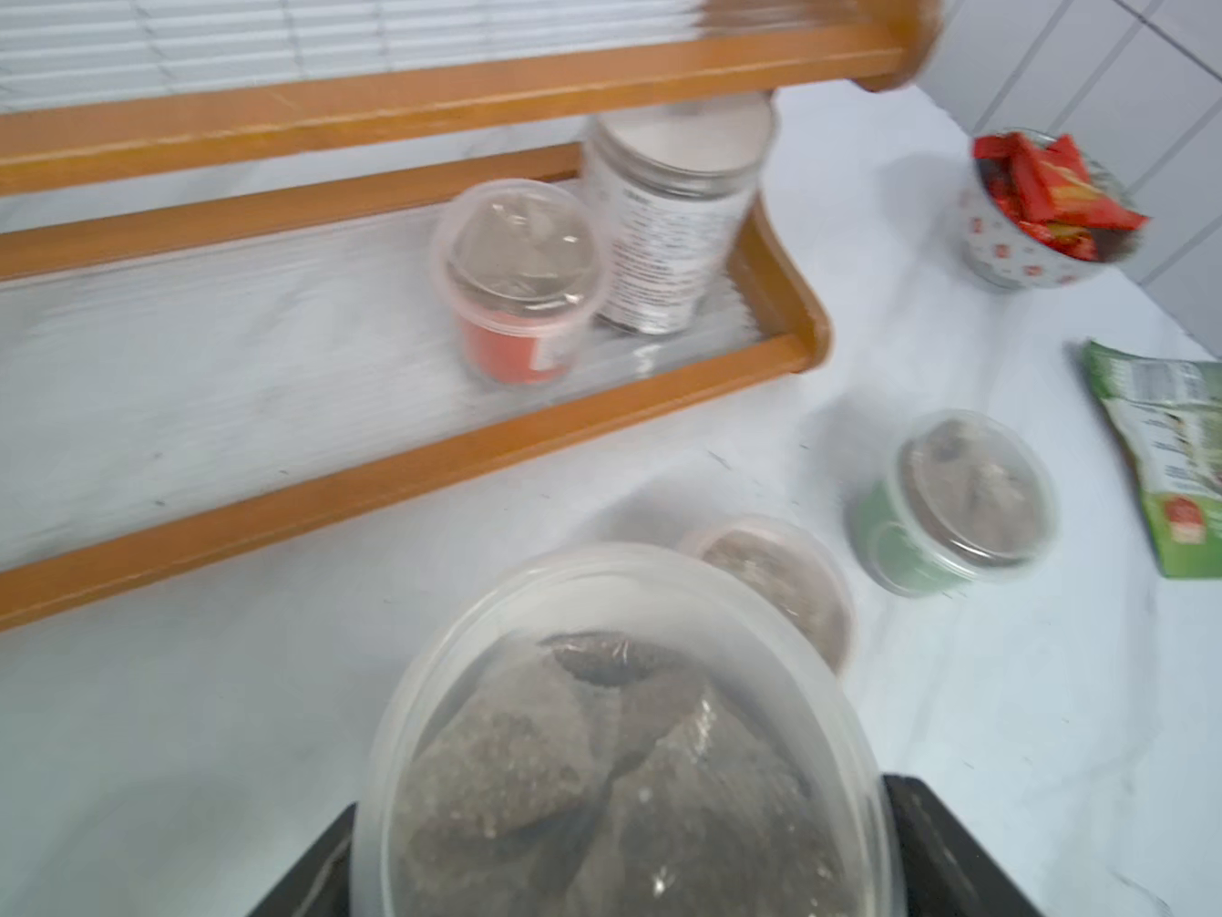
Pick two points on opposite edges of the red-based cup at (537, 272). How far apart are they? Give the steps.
Real size: about 7.1 cm
Endpoints: (451, 308), (603, 245)
Size in the image = sqrt((603 - 451)^2 + (308 - 245)^2) = 165 px
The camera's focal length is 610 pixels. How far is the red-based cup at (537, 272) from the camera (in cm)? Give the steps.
Depth = focal length * real size / size in the image = 610 * 7.1 / 165 = 26.2 cm
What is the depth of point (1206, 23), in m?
0.41
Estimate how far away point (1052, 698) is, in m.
0.30
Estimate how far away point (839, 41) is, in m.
0.22
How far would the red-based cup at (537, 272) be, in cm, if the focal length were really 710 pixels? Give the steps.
Depth = focal length * real size / size in the image = 710 * 7.1 / 165 = 30.6 cm
